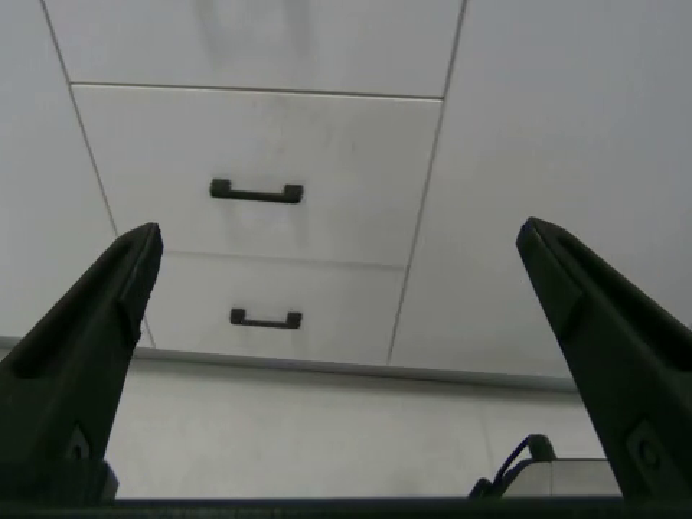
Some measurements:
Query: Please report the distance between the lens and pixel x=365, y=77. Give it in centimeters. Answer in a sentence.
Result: In camera coordinates, pixel x=365, y=77 has a depth of 44.9 centimeters.
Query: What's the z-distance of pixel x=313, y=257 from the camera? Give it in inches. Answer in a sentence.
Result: Relative to the camera, pixel x=313, y=257 sits at a depth of 23.5 inches.
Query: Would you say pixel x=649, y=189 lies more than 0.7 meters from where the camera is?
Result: no
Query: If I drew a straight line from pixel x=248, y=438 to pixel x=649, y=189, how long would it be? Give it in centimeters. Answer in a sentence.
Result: The real-world distance between pixel x=248, y=438 and pixel x=649, y=189 is approximately 63.9 centimeters.
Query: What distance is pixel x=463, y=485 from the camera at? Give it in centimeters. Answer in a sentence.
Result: The depth of pixel x=463, y=485 is 73.4 centimeters.
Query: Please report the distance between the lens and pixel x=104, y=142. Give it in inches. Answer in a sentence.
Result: The range from the camera to pixel x=104, y=142 is 19.5 inches.
